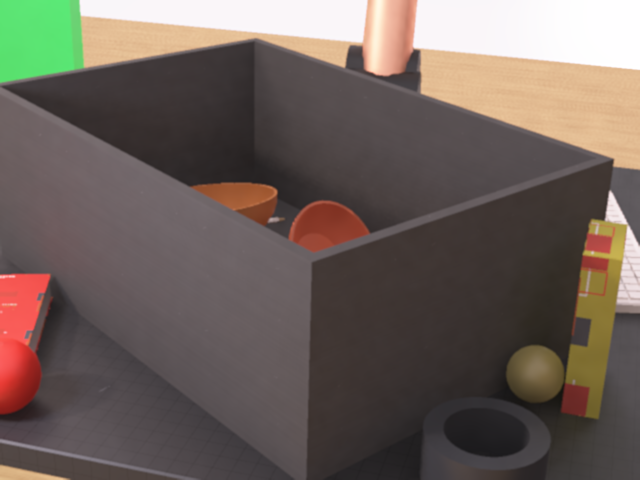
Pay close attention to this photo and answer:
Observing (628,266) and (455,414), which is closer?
(455,414)

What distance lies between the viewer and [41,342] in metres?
1.18

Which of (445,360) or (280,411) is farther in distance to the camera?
(445,360)

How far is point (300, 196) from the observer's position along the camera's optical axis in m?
1.51

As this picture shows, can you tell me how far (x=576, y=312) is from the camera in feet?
3.38

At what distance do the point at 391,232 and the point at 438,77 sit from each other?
173.56 inches

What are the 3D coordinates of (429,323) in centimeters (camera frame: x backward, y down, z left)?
(-99.5, 7.6, -10.0)

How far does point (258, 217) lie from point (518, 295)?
34.6 cm

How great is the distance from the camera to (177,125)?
1465 mm

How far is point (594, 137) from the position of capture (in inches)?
176.46

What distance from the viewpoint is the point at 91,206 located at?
45.02 inches

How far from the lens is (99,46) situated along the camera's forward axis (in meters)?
5.59

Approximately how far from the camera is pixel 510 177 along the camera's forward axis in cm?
120.3

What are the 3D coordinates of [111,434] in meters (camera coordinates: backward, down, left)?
(-1.024, 0.183, 0.196)

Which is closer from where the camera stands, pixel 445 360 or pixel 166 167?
pixel 445 360

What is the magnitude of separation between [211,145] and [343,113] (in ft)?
0.72

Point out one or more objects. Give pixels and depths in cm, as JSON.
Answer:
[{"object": "box", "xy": [594, 318], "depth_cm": 102.7}, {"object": "ball", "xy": [535, 374], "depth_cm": 106.0}]

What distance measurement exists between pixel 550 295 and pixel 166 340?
0.39 metres
